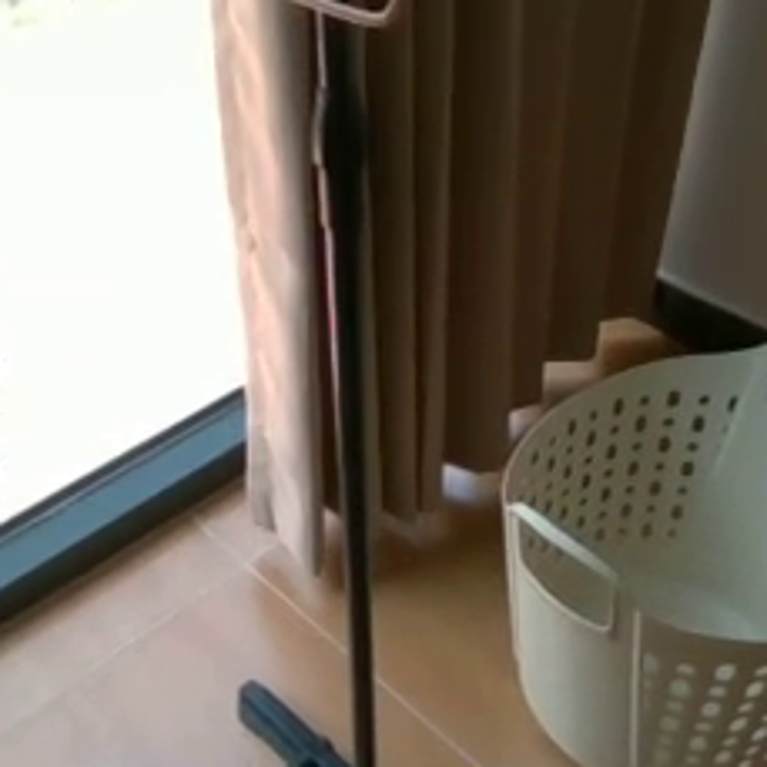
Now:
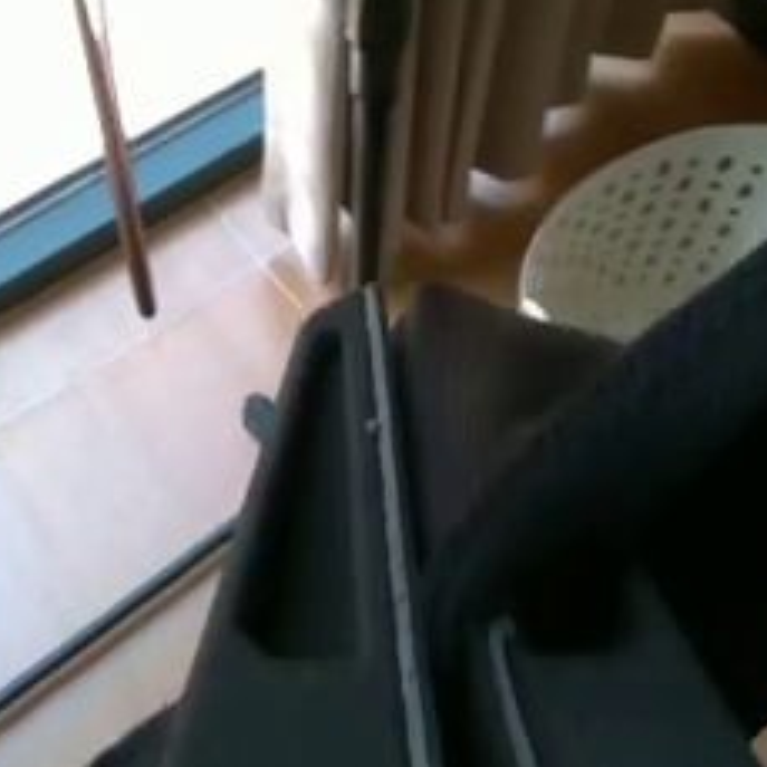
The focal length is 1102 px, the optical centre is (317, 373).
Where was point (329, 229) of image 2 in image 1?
[314, 518]
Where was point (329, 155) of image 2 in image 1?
[310, 428]
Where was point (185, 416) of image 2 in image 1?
[175, 716]
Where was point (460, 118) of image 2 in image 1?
[424, 395]
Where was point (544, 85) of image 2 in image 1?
[499, 375]
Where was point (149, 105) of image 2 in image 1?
[131, 429]
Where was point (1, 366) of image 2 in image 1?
out of view
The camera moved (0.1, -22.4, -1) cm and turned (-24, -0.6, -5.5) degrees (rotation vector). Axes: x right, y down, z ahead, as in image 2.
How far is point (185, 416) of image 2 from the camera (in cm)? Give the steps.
In image 1: (175, 716)
Lens distortion: small
Without the rotation = (175, 716) rotated by (24, 0.6, 5.5) degrees = (183, 230)
Parallax in y = 230 - 416 = -186 px
Pixels from centre = 230 - 373 = -143 px
Depth = (focal length * move down - pixels from centre * move ahead) / parallax = (1102 * (-22.4) - (-143) * (-1)) / (-186) = (-24684.8 - 143) / (-186) = -24827.8 / (-186) = 133.5 cm
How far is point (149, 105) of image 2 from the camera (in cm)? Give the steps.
In image 1: (131, 429)
Lens distortion: small
Without the rotation = (131, 429) rotated by (24, 0.6, 5.5) degrees = (148, -71)
Parallax in y = -71 - 105 = -176 px
Pixels from centre = -71 - 373 = -444 px
Depth = (focal length * move down - pixels from centre * move ahead) / parallax = (1102 * (-22.4) - (-444) * (-1)) / (-176) = (-24684.8 - 444) / (-176) = -25128.8 / (-176) = 142.8 cm
